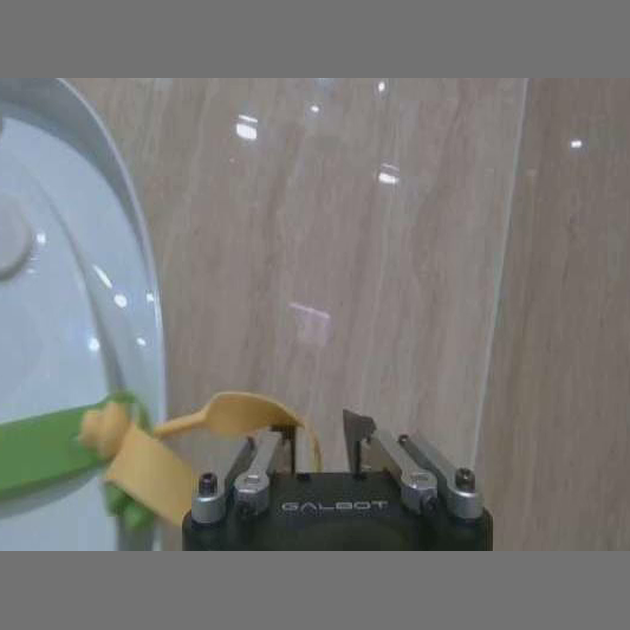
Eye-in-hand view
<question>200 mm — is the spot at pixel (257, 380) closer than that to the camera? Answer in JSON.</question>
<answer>{"estimate": false}</answer>
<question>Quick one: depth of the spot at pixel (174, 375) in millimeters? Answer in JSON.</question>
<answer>{"estimate_mm": 462}</answer>
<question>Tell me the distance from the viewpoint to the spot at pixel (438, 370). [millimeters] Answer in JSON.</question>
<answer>{"estimate_mm": 493}</answer>
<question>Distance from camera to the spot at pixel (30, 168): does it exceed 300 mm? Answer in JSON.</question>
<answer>{"estimate": false}</answer>
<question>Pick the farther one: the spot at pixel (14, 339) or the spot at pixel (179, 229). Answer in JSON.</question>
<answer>{"estimate": "spot at pixel (179, 229)"}</answer>
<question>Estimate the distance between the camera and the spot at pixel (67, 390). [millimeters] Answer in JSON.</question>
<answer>{"estimate_mm": 167}</answer>
